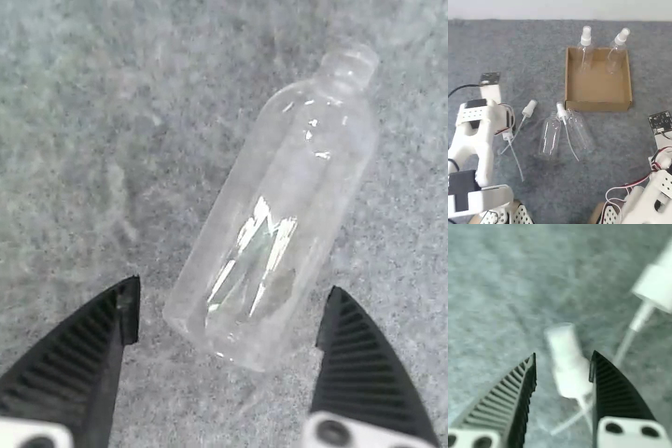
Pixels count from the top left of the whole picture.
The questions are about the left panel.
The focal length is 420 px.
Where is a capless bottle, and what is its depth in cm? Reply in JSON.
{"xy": [279, 215], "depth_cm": 17.3}
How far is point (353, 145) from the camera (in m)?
0.180
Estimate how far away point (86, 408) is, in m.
0.083
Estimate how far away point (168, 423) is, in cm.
17.1
